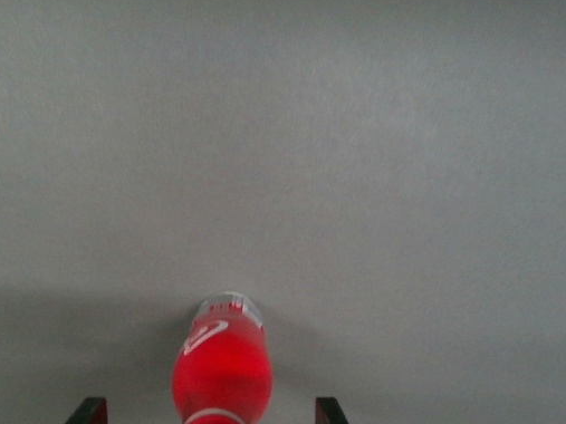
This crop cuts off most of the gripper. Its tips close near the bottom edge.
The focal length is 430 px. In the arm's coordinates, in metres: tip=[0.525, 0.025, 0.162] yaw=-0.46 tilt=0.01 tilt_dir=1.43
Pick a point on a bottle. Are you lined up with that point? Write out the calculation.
Bottle: at (221, 374)
Where the gripper would land: (211, 374)
Gap right in the picture ≈ 0.004 m
Gap up in the picture ≈ -0.001 m
Picture right, in the arm's axes = (cos(yaw), sin(yaw)) = (cos(-0.46), sin(-0.46)) = (0.896, -0.444)
Picture up, in the arm's axes = (-sin(yaw), cos(yaw)) = (0.444, 0.896)
Move = gap right × picture right + gap up × picture up = 0.004 × (0.896, -0.444) + (-0.001) × (0.444, 0.896) = (0.003, -0.003) m
Target = tip + move = (0.525, 0.025) + (0.003, -0.003) = (0.528, 0.022) m
Distance to move = √(0.003² + (-0.003)²) = 0.004 m
Lined up (within 0.02 m)? 0.004 < 0.02, so yes
